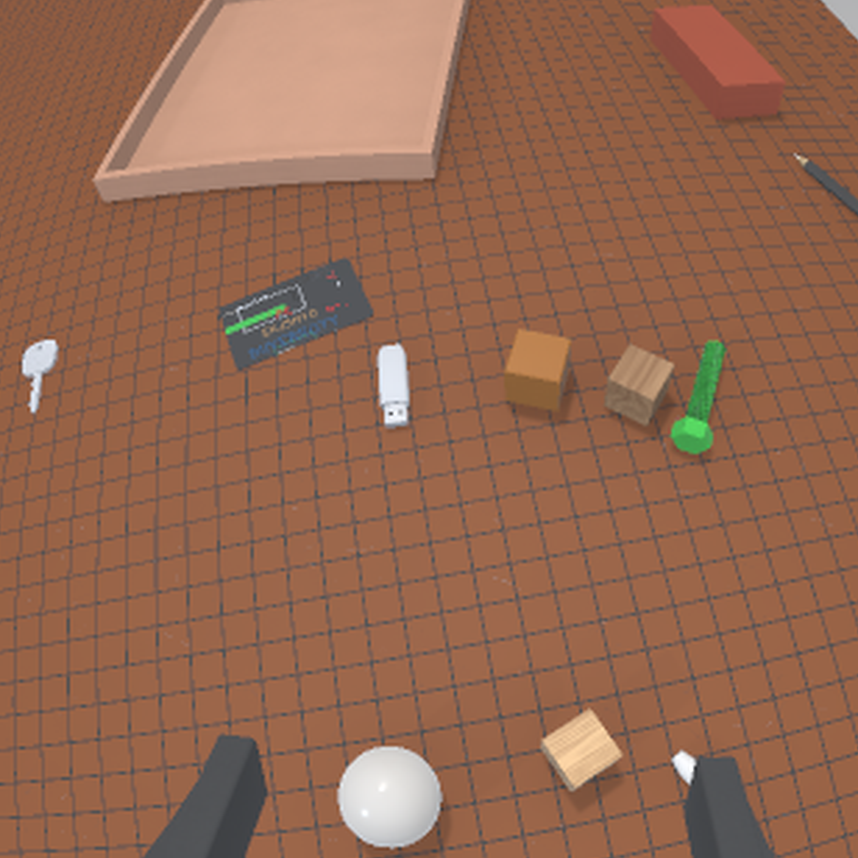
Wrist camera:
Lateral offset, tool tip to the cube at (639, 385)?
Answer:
6.4 cm to the right
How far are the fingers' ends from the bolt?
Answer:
30.4 cm
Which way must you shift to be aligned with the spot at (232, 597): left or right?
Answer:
left
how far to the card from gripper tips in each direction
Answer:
13.0 cm to the left, 1.5 cm up, 35.1 cm forward
